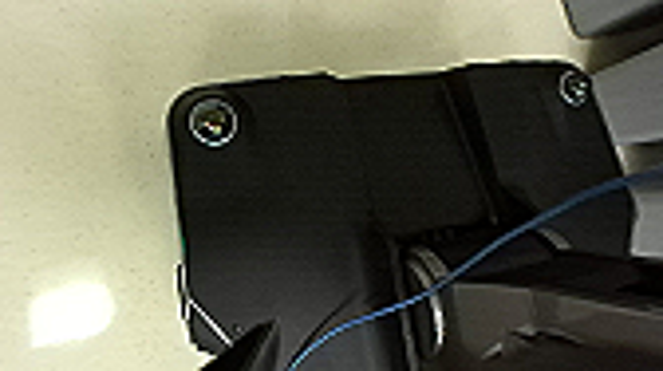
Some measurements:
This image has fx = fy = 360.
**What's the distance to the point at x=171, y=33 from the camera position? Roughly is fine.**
71cm.

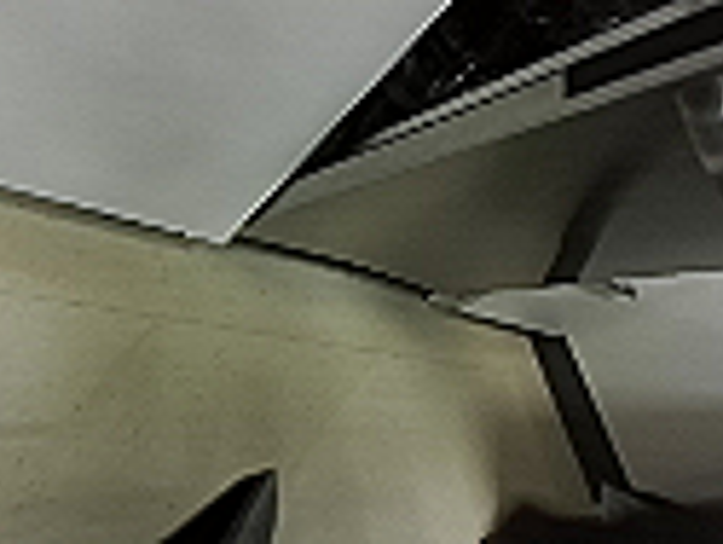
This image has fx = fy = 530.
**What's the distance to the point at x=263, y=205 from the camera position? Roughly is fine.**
84cm.

